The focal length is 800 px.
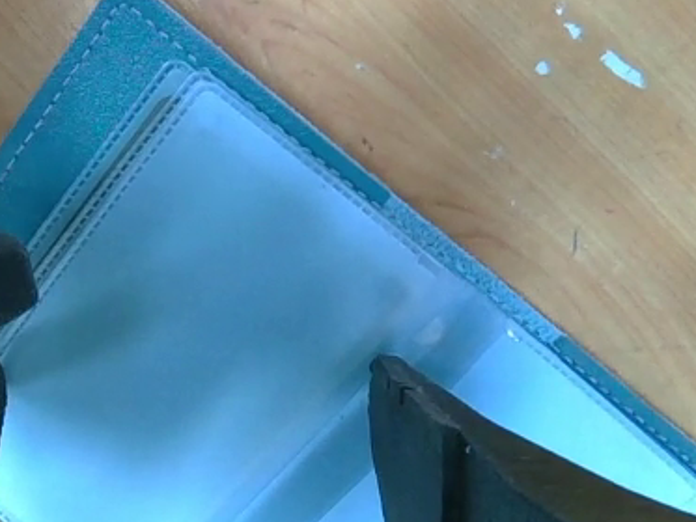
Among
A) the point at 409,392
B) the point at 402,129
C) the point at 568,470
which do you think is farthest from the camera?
the point at 402,129

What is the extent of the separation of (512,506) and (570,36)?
0.09 metres

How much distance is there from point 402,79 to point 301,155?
22 millimetres

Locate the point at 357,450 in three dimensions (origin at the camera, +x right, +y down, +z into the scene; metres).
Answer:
(0.001, 0.036, 0.155)

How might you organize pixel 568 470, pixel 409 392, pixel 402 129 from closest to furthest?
pixel 568 470 < pixel 409 392 < pixel 402 129

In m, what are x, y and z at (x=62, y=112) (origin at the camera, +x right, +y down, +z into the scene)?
(-0.051, -0.027, 0.138)

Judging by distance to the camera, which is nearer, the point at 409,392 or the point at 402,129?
the point at 409,392

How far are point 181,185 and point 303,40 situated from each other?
3.3cm

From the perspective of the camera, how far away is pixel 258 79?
0.465ft

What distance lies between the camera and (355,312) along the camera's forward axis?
5.80 inches

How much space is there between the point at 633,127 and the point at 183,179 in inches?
3.09

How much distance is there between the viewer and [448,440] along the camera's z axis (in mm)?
104

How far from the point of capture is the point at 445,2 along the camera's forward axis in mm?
141

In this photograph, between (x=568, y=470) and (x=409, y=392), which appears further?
(x=409, y=392)

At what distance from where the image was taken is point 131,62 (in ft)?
0.45

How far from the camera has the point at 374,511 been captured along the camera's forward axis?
160mm

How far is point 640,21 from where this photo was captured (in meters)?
0.14

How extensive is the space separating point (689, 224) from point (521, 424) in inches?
1.83

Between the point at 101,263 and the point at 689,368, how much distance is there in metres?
0.11

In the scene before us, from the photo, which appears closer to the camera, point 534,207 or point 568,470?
point 568,470

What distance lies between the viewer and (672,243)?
0.15 metres

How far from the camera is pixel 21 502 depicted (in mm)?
154

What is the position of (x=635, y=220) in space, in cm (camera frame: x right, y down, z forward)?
(5.0, -0.7, 15.3)
